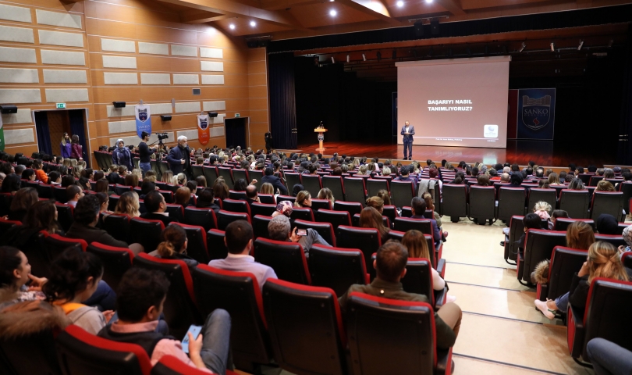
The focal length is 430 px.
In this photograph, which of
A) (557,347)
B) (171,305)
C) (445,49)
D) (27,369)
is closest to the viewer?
(27,369)

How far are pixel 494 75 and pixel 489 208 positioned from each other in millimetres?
10996

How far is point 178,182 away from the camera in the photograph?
711 centimetres

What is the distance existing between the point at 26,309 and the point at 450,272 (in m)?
4.06

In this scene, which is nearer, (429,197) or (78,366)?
(78,366)

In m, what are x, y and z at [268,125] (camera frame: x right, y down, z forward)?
(-2.06, -2.70, 18.92)

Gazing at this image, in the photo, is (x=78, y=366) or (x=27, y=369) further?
(x=27, y=369)

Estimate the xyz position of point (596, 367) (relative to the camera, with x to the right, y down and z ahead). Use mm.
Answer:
(1555, 997, 2408)

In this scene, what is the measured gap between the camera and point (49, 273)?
2.12 metres

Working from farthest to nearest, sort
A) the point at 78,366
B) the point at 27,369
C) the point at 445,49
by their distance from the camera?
the point at 445,49 → the point at 27,369 → the point at 78,366

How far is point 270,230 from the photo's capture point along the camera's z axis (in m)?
3.46

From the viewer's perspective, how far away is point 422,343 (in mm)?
2051

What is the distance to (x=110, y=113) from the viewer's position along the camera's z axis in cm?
1373

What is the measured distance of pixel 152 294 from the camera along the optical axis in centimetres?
180

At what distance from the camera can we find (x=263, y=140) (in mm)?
19188

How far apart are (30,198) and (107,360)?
3462mm

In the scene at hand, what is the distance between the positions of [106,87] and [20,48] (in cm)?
258

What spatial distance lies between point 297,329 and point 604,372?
1.67 m

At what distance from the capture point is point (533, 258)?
4.09 meters

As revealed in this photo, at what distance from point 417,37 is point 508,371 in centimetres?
1324

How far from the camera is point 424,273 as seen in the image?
9.10 feet

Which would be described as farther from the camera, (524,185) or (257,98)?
(257,98)

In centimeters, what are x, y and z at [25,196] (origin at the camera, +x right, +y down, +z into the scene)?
(-284, 9, 425)
